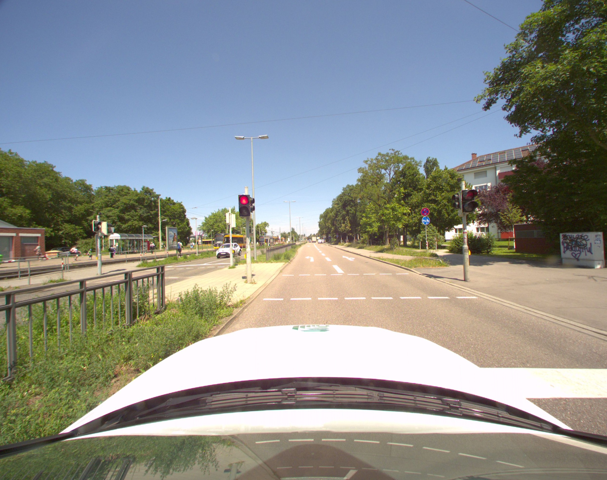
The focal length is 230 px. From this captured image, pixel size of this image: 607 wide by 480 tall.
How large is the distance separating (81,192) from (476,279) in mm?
91657

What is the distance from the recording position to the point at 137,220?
5584 cm

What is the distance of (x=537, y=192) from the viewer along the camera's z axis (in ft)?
36.8

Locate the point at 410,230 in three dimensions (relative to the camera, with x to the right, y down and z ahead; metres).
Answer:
(14.26, -1.17, 31.51)

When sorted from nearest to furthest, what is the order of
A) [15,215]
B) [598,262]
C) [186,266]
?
[598,262]
[186,266]
[15,215]

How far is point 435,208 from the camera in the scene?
2731 centimetres

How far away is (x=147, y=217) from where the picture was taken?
55329 millimetres

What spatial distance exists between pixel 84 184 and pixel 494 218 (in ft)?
316

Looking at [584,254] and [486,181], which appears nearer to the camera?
[584,254]

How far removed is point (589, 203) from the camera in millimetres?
9850

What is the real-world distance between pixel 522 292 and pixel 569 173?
8554 millimetres

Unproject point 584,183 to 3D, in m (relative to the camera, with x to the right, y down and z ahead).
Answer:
(12.60, -2.48, 10.33)

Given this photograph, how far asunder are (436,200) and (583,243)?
857 inches

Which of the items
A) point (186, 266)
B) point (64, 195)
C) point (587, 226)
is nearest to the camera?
point (587, 226)

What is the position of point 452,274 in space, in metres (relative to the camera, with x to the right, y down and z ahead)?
(5.64, 1.39, 8.83)

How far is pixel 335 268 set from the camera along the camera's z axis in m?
11.6

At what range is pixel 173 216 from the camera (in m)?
64.4

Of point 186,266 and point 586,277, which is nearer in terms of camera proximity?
point 586,277

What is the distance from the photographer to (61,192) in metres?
58.4

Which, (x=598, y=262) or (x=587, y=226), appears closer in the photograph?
(x=598, y=262)

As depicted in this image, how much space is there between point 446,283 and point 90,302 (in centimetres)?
911

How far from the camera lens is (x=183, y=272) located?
12882 mm

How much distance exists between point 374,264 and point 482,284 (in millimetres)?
6468
